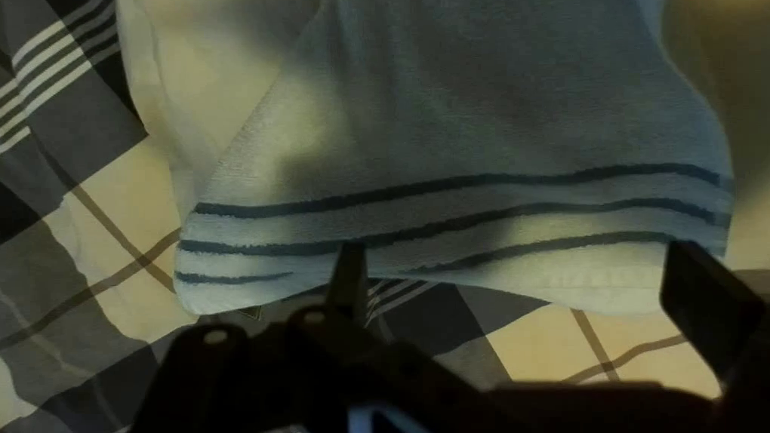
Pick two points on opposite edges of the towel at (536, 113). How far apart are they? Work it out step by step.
True size ≈ 24.9 cm
Opposite edges: (249, 114), (714, 113)
Size in the image = √((714 - 249)² + (114 - 113)²) = 465 px
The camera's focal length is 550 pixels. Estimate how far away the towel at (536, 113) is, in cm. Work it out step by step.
Distance = focal length · true size / size in the image = 550 · 24.9 / 465 = 29.5 cm
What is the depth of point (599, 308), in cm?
34.6
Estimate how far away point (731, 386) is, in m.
0.086
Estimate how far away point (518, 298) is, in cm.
45.8
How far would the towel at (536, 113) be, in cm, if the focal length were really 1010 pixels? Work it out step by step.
Distance = focal length · true size / size in the image = 1010 · 24.9 / 465 = 54.1 cm
